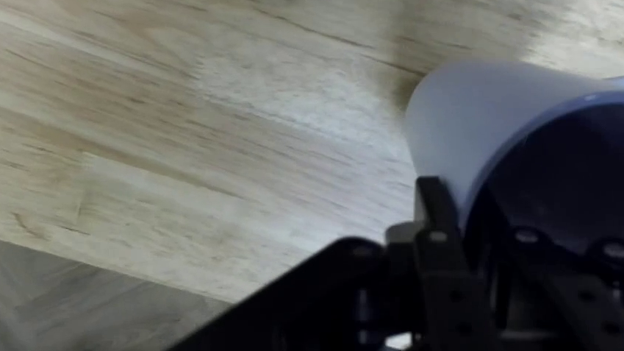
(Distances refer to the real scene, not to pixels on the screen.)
Operator: distance the point at <555, 62> and the point at <266, 95>
Robot: 161 millimetres
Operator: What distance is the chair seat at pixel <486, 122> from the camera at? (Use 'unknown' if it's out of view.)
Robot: unknown
